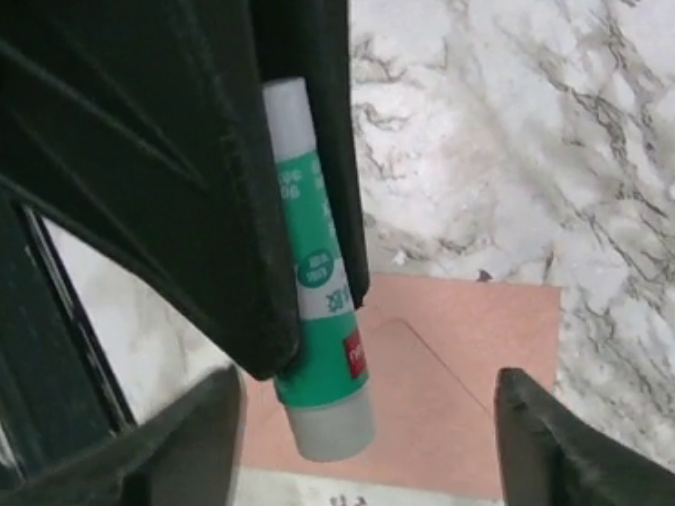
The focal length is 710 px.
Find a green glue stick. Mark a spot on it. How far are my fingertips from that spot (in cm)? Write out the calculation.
Where the fingertips would meet: pixel (369, 385), depth: about 14.9 cm
Green glue stick: pixel (322, 390), depth: about 13.4 cm
Ahead = object depth - fingertip depth = 13.4 - 14.9 = -1.5 cm
Right of the fingertips: about -0.8 cm
Down from the fingertips: about -0.1 cm
Total distance = sqrt(ahead^2 + right^2 + down^2) = sqrt((-1.5)^2 + (-0.8)^2 + (-0.1)^2) = 1.7 cm
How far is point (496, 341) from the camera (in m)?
0.366
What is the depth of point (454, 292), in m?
0.373
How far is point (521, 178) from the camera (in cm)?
37.4
